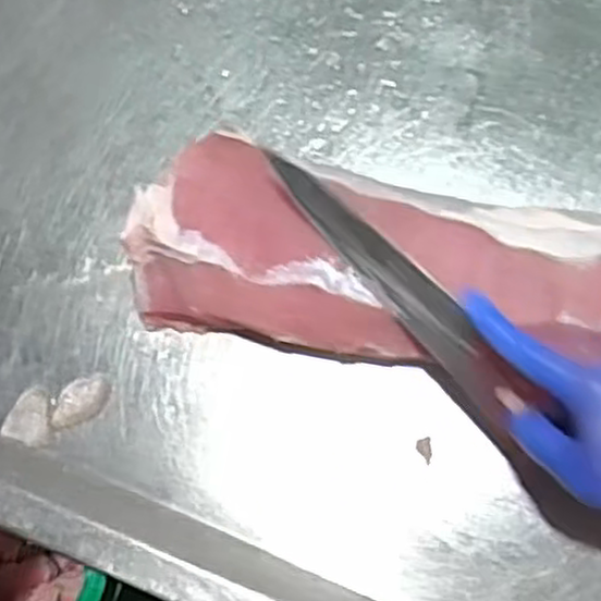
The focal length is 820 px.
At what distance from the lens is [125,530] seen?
0.524 m

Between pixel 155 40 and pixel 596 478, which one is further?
pixel 155 40

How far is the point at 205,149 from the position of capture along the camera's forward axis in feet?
1.805

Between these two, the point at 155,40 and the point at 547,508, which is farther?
the point at 155,40

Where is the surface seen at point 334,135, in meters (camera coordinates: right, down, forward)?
(0.025, -0.112, 0.583)

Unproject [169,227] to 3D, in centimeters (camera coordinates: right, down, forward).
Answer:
(-7.9, -4.4, 52.7)

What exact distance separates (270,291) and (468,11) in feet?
0.808

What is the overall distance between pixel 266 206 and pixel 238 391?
0.123 metres

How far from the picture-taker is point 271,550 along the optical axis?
20.97 inches

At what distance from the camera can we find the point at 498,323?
46.0 centimetres

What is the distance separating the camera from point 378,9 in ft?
1.960

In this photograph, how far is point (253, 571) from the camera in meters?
0.516

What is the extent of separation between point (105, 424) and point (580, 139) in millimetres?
371

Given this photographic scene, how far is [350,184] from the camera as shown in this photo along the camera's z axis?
1.695 feet

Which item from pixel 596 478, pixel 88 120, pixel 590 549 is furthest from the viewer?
pixel 88 120

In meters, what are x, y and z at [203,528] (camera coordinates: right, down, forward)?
(-0.064, 0.150, 0.536)

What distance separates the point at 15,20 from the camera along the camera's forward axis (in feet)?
2.076

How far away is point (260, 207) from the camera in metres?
0.536

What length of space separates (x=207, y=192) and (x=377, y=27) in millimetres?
173

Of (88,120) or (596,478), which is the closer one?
(596,478)

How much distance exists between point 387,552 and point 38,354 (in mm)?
268

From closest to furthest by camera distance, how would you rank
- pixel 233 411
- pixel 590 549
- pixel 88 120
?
pixel 590 549 < pixel 233 411 < pixel 88 120

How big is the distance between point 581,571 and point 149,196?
358mm
